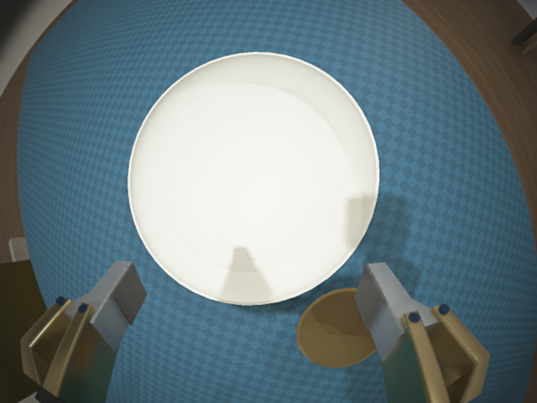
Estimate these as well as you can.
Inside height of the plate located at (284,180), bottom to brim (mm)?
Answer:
~20 mm.
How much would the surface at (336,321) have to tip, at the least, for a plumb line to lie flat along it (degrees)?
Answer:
~90 degrees.
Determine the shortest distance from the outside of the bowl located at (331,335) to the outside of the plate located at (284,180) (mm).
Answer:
~11 mm.
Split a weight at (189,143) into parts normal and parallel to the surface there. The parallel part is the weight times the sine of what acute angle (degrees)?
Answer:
~0 degrees.
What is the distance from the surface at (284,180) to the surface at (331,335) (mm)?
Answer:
~160 mm.
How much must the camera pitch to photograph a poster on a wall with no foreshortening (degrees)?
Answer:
~83 degrees.
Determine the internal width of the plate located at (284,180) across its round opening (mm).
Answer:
~244 mm.
